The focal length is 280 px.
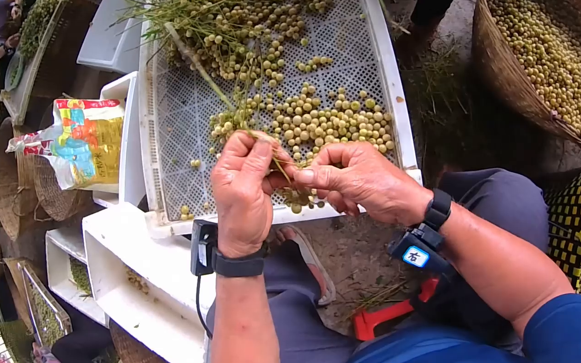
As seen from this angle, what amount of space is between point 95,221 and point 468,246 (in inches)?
30.12

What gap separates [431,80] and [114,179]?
0.989 m

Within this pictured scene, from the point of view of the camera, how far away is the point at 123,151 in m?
0.748

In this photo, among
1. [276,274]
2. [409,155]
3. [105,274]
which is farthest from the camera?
[105,274]

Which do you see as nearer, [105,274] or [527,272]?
[527,272]

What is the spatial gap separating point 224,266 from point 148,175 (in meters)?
0.419

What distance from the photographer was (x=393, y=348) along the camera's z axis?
1.111 feet

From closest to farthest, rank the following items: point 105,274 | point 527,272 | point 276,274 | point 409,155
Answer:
1. point 527,272
2. point 409,155
3. point 276,274
4. point 105,274

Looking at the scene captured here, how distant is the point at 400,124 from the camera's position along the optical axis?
46.5 cm

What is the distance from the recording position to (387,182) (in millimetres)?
285

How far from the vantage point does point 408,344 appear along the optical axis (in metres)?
0.327

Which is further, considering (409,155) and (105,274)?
(105,274)

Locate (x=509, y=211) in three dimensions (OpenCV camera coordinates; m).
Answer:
(0.282, 0.039, 0.282)

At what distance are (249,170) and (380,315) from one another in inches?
27.22

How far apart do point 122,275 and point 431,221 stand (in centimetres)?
87.0

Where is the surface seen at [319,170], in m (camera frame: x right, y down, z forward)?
(0.032, -0.012, 0.306)

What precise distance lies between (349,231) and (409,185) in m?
0.577

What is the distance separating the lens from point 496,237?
250mm

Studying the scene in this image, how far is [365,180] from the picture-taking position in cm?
28.7

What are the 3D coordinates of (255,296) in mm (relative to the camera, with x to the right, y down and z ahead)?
(-45, 141, 325)

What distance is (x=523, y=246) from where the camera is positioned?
238 mm

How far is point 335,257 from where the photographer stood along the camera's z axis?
0.846 metres
